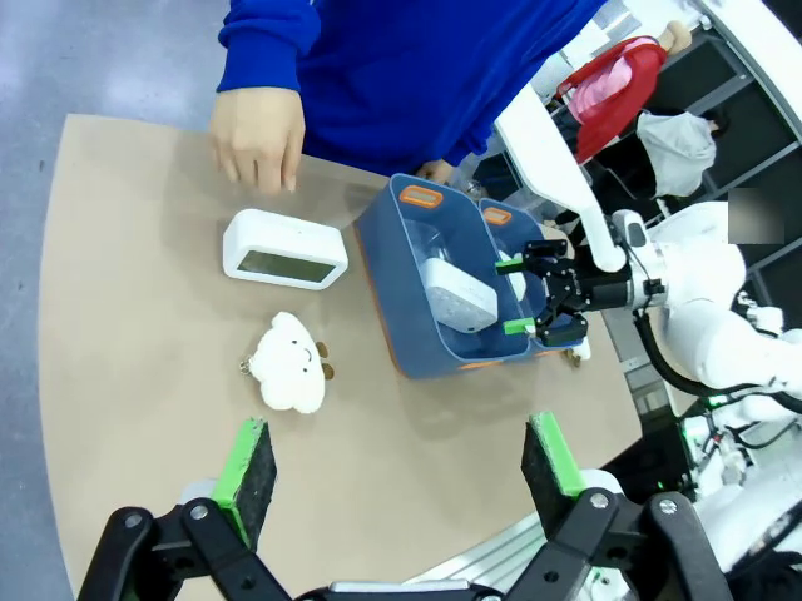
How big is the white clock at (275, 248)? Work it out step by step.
Physical size ≈ 14.1 cm
Edge pixels: (224, 240), (347, 260)
Size in the image = √((347 − 224)² + (260 − 240)²) = 125 px
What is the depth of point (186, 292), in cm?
44.1
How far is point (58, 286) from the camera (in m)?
0.347
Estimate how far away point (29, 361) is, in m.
0.945
